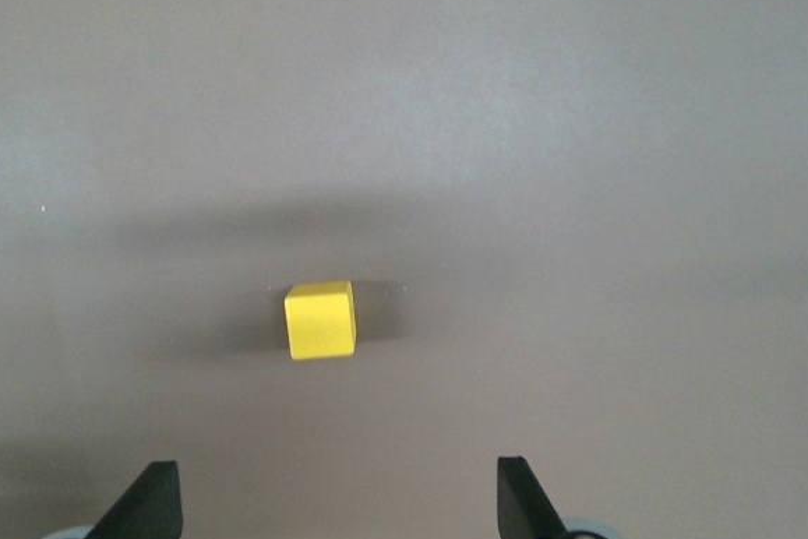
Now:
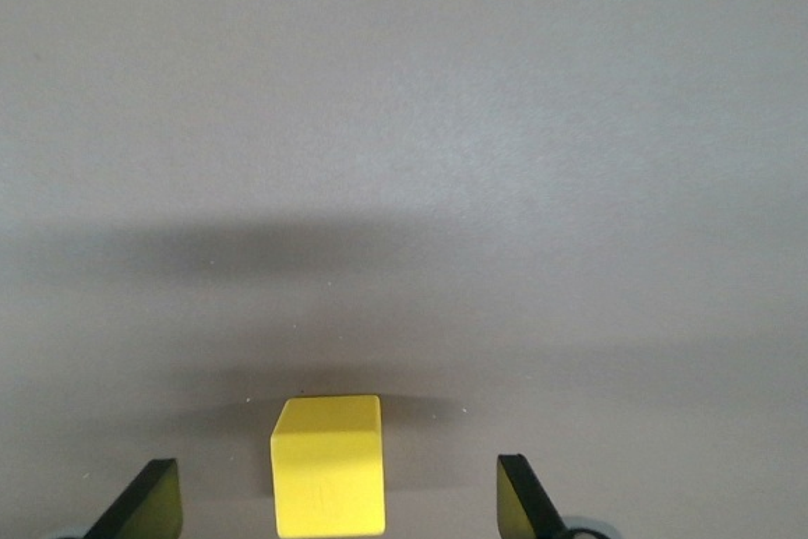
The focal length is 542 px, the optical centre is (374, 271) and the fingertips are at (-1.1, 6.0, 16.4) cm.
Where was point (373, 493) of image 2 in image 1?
[346, 331]
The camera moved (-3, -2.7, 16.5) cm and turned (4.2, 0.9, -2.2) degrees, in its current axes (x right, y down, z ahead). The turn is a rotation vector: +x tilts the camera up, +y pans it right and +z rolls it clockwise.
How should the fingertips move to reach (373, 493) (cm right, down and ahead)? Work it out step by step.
Match in image 1: (346, 331)
Lens distortion: small
With the camera's turn undone = (346, 331) rotated by (-4.2, -0.9, 2.2) degrees = (334, 370)
Shift in y = 370 - 493 = -123 px
Pixels from centre = 370 - 271 = 99 px
Depth = (focal length · move down - pixels from centre · move ahead) / shift = (542 · (-2.7) - 99 · 16.5) / (-123) = (-1463.4 - 1633.5) / (-123) = -3096.9 / (-123) = 25.2 cm
Right of the camera = (x - centre x) · depth / focal length = (373 - 374) · 25.2 / 542 = 0.0 cm
Down from the camera = (y - centre y) · depth / focal length = (493 - 271) · 25.2 / 542 = 10.3 cm
From the fingertips = (right, down, depth) - fingertips = (0.0, 10.3, 25.2) - (-1.1, 6.0, 16.4) = (1.1, 4.3, 8.8) cm
Would the fingertips close on that exact spot? no
